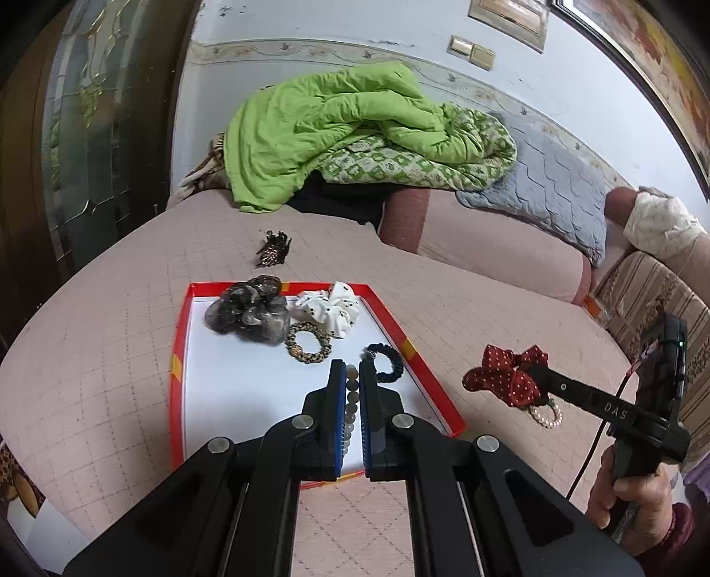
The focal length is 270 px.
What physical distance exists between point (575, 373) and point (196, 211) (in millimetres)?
915

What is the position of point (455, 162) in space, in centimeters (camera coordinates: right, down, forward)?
(27.3, -35.9, 62.9)

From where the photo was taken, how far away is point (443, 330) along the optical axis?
42.8 cm

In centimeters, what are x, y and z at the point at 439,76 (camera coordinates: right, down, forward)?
(29.3, -75.0, 66.5)

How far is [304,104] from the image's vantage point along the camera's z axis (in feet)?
1.926

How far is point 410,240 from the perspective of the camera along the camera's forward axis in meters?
0.694

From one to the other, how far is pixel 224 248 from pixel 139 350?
26.8 centimetres

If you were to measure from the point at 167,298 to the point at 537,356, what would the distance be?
447mm

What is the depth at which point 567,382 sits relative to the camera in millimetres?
167

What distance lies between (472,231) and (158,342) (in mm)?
726

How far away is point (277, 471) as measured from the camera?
55 millimetres

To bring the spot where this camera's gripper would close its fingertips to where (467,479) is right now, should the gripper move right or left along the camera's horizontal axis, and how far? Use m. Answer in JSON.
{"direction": "right", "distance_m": 0.033}

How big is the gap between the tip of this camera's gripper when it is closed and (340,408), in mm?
43

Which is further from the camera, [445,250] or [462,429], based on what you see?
[445,250]

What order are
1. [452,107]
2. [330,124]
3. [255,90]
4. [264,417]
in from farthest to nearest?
[255,90]
[452,107]
[330,124]
[264,417]

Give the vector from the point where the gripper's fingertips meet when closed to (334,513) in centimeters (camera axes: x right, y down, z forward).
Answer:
(-1.5, 13.8, 3.9)

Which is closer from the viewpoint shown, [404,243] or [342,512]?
[342,512]

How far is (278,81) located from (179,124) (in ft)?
1.361

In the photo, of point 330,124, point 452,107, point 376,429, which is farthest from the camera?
point 452,107

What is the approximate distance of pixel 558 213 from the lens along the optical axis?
65.0 cm

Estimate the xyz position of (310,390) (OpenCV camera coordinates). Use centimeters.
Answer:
(-4.3, 9.4, 26.4)

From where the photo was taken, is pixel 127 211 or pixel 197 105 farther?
pixel 197 105

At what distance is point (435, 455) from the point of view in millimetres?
63

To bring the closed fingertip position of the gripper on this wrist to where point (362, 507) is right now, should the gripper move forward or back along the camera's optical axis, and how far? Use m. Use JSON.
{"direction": "forward", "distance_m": 0.047}

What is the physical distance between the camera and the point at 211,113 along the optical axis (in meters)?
0.773

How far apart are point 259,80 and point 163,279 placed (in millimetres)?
834

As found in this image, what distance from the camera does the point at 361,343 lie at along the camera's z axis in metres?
0.346
